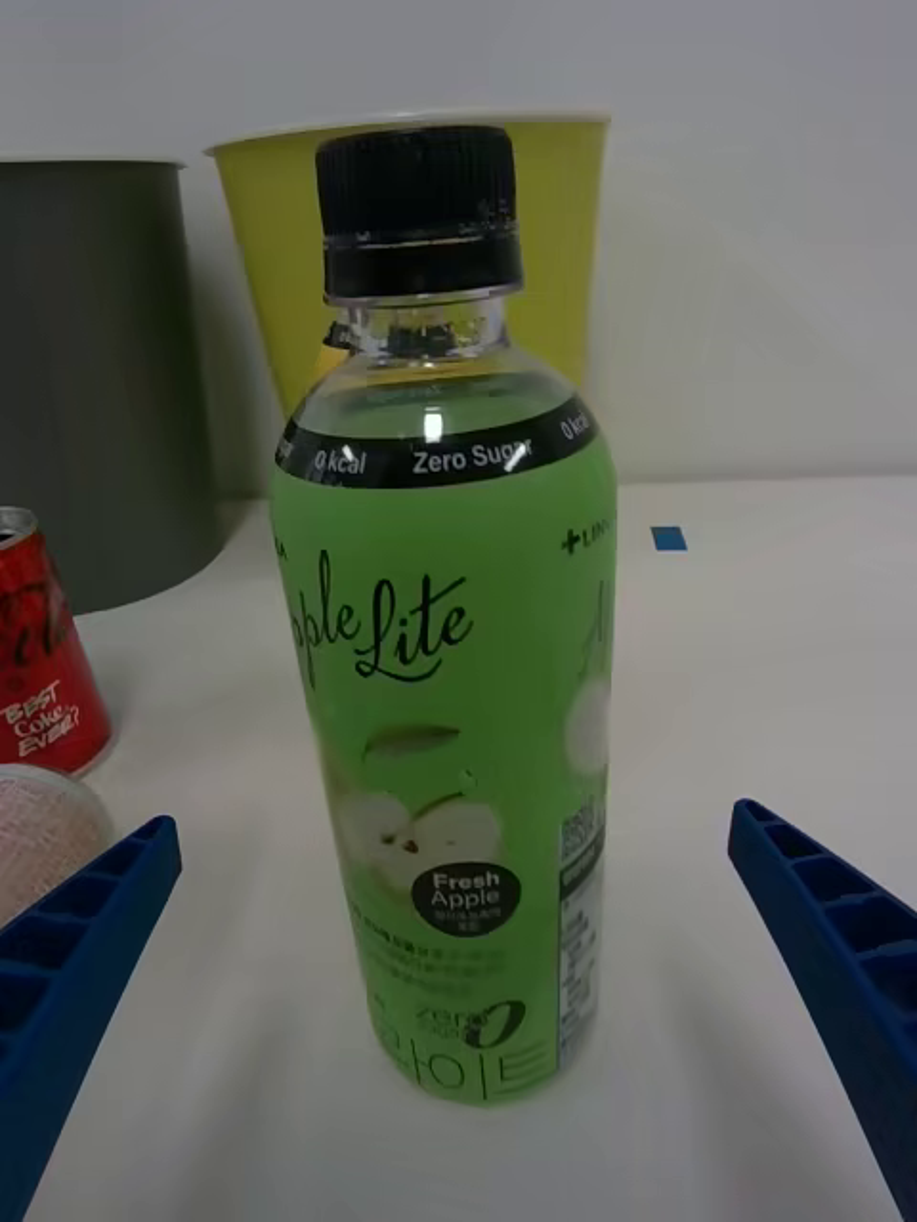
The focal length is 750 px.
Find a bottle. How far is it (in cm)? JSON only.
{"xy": [444, 537], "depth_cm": 11.0}
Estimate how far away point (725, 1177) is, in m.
0.171
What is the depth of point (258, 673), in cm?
36.9
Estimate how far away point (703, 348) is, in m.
0.506
